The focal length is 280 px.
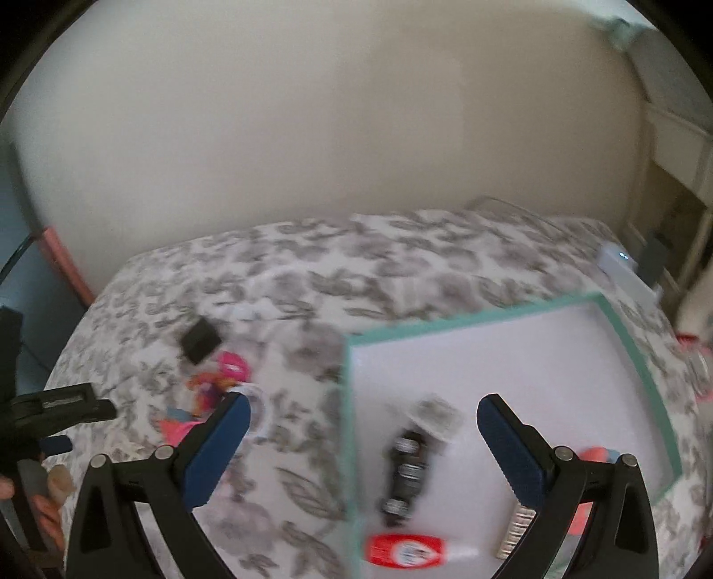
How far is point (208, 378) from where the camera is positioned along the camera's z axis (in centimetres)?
25.0

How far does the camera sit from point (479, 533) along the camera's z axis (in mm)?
138

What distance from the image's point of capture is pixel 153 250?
61.3cm

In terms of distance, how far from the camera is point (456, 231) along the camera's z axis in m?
0.381

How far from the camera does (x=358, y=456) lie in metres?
0.200

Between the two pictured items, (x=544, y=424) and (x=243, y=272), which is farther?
(x=243, y=272)

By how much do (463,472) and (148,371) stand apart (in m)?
0.408

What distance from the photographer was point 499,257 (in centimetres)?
32.7

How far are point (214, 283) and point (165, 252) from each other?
336 millimetres

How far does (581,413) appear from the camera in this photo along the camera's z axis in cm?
17.5

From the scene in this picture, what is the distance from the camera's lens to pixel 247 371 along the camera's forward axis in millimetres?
262

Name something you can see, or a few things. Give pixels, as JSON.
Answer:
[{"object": "teal-rimmed tray", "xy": [620, 330]}]

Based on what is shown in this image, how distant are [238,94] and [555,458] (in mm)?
594

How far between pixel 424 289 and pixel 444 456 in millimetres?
183

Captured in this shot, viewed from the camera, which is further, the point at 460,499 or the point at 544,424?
the point at 544,424

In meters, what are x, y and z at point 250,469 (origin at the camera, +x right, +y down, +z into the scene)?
(-0.100, 0.140, 0.204)

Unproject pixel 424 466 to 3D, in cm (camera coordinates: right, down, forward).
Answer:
(4.3, 10.5, 16.4)

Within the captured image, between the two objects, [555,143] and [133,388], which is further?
[555,143]
